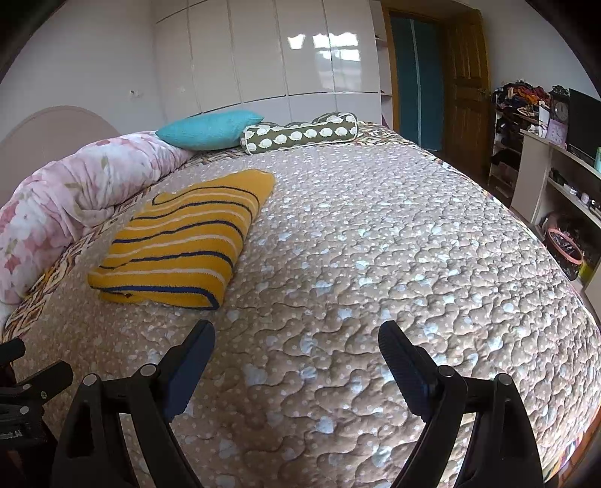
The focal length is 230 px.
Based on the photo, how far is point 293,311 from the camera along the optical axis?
191mm

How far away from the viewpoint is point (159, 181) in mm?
728

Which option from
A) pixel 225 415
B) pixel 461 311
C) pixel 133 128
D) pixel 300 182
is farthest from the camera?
pixel 133 128

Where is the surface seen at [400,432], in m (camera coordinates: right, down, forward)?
(0.065, 0.109, 0.102)

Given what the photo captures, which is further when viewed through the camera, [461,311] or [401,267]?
[401,267]

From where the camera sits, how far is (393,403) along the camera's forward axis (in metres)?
0.12

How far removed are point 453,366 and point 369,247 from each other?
6.24 inches

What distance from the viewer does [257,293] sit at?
0.21m

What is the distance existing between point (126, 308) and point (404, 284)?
30.7cm

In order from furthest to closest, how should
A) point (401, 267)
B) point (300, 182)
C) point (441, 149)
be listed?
1. point (441, 149)
2. point (300, 182)
3. point (401, 267)

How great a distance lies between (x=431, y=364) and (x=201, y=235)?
225 millimetres

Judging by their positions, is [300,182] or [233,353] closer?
[233,353]

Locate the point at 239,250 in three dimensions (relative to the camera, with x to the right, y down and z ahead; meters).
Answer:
(-0.060, -0.008, 0.237)

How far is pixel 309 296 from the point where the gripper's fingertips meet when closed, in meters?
0.07

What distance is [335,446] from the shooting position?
10.3cm

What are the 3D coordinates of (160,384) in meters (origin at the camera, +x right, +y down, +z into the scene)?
(-0.048, 0.045, 0.062)

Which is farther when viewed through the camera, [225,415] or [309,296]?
[309,296]

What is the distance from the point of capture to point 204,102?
174.2 cm

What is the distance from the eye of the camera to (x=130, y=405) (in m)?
0.05

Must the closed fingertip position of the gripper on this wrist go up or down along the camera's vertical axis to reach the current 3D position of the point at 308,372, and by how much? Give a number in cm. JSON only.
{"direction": "down", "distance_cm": 4.4}

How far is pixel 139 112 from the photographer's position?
1.40m

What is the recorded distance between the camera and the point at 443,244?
23.5 centimetres

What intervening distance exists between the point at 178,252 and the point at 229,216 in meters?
0.07

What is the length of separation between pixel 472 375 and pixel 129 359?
29.0 cm

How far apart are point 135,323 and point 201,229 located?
0.13 meters

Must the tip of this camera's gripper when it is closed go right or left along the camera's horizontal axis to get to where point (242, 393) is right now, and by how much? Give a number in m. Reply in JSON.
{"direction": "left", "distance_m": 0.039}

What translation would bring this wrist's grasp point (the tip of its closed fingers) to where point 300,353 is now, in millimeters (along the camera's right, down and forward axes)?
(1, 34, 30)
